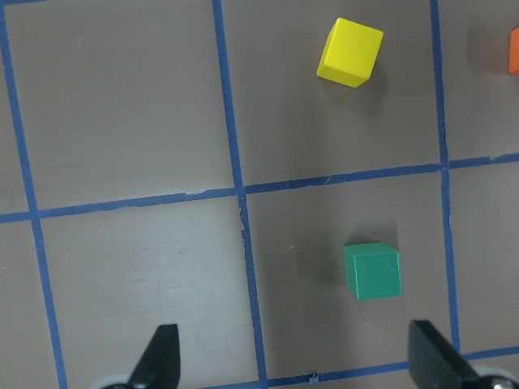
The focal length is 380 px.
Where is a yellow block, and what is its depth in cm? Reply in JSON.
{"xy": [352, 46], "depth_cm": 37.8}
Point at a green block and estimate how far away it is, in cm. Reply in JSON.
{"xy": [371, 267], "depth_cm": 39.7}
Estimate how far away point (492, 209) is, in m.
0.448
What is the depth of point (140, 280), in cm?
44.3
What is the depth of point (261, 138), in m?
0.432
